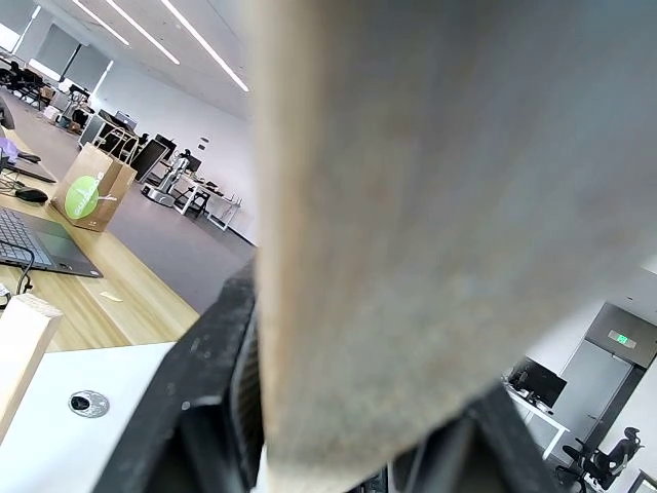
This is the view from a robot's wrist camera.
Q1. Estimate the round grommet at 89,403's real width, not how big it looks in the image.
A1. 57 millimeters, roughly.

